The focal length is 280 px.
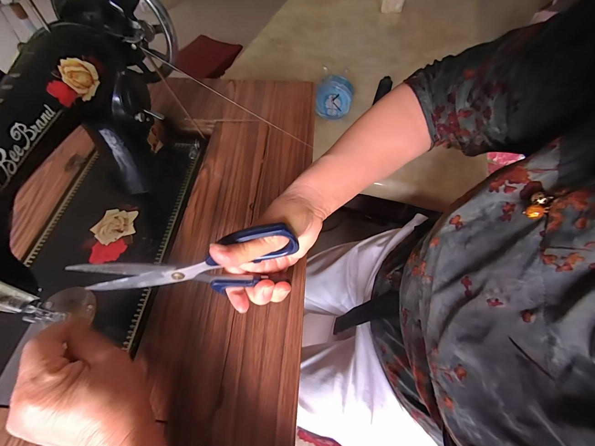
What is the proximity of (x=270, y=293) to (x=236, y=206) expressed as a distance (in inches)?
6.16

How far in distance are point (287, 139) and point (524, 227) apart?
32.4 centimetres

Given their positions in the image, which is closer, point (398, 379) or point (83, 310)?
point (83, 310)

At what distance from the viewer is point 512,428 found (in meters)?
0.178

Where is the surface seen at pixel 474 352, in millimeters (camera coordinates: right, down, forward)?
(132, 97, 207)

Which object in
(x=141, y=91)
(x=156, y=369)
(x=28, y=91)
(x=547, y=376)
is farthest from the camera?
(x=141, y=91)

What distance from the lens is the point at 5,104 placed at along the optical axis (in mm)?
226

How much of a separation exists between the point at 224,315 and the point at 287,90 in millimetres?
416

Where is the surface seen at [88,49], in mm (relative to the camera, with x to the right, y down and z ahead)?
(-209, -173, 277)

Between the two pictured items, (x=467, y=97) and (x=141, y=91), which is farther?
(x=141, y=91)

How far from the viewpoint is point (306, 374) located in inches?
17.82

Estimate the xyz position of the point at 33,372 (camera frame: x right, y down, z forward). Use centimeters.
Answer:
(-18.0, 10.2, 18.9)

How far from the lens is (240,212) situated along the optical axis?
0.376 m

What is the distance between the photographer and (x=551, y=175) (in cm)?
19.2

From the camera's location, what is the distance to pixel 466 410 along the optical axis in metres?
0.204

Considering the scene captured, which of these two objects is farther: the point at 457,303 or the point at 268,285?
the point at 268,285

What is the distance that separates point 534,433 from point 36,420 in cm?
31.6

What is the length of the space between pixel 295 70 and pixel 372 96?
0.333 meters

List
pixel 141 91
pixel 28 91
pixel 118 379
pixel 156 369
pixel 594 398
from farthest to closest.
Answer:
pixel 141 91, pixel 156 369, pixel 28 91, pixel 118 379, pixel 594 398

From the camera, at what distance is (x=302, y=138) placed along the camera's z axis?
0.447 m

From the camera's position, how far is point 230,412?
259mm

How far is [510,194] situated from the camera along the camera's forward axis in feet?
0.696

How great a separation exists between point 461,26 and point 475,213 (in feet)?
4.375
